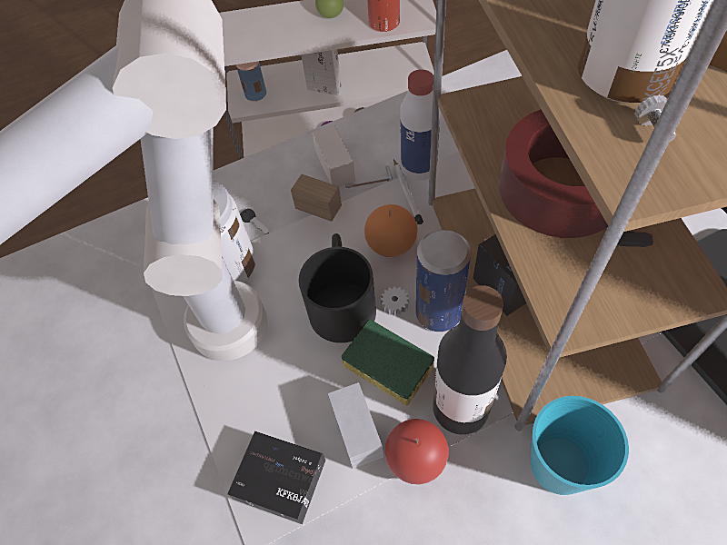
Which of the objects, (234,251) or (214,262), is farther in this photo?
(234,251)

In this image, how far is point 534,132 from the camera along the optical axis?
0.546 meters

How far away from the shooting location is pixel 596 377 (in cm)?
65.4

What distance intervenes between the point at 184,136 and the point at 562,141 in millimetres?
249

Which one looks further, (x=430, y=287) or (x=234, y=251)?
(x=234, y=251)

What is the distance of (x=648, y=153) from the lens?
28.6cm

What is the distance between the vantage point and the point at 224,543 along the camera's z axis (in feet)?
1.971

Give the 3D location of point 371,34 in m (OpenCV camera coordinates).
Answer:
(0.021, -0.637, 1.641)

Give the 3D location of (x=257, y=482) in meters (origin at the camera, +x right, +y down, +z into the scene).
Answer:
(-0.104, 0.206, 0.601)

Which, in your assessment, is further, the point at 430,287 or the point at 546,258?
the point at 430,287

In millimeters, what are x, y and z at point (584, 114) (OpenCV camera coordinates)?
(138, -98, 382)

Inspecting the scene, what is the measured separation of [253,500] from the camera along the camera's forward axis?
1.943ft

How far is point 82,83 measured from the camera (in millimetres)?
381

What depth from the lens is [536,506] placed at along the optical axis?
601mm

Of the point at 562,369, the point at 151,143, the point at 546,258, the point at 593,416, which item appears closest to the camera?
the point at 151,143

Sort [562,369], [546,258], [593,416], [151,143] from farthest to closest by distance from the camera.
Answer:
1. [562,369]
2. [593,416]
3. [546,258]
4. [151,143]

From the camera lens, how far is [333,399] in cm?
62.6

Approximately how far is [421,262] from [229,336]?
23.4cm

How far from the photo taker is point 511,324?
0.693m

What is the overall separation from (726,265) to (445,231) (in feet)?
1.172

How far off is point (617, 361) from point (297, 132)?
5.101 ft

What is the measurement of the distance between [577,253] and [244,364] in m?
0.381

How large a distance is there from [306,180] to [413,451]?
37.5 centimetres
